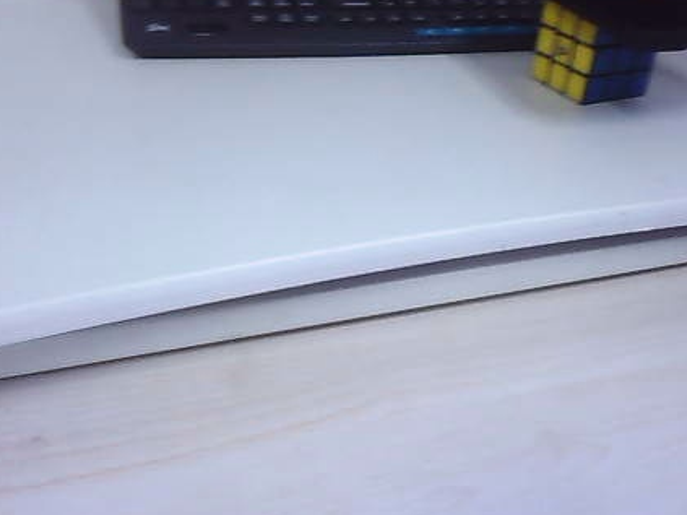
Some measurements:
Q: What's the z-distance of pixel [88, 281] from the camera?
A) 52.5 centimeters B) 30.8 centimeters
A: B
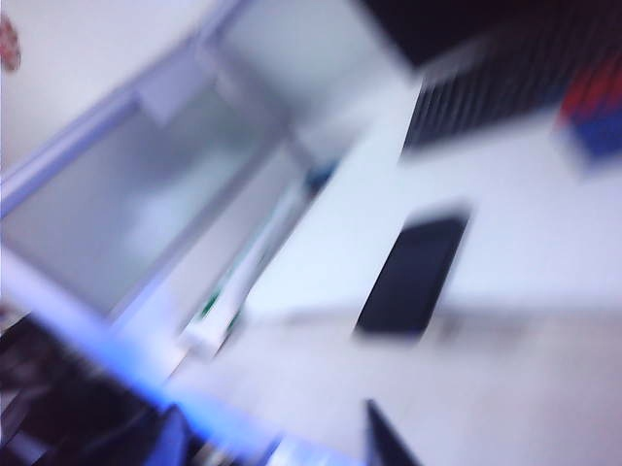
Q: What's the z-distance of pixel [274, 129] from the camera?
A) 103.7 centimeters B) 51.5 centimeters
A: A
